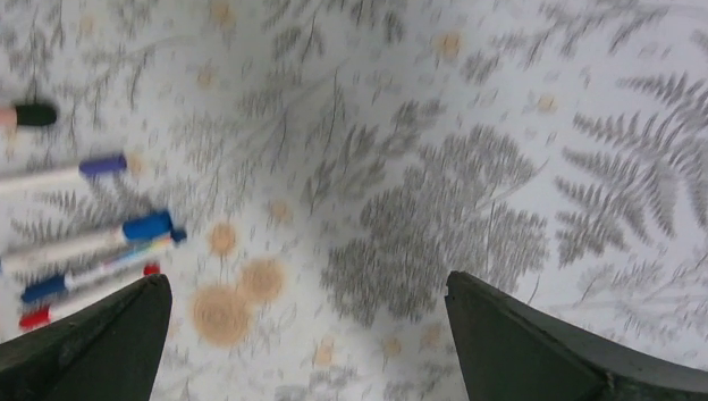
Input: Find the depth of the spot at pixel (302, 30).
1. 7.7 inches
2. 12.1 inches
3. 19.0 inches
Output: 2
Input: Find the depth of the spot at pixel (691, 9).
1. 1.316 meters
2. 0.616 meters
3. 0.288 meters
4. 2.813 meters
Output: 3
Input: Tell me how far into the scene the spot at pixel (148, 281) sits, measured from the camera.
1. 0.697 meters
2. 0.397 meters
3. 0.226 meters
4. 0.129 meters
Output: 4
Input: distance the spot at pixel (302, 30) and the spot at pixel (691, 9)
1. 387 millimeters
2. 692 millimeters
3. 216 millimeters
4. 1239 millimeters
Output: 3
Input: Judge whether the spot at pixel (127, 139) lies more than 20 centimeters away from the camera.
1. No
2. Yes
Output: 2
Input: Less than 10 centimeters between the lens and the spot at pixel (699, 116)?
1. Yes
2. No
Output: 2
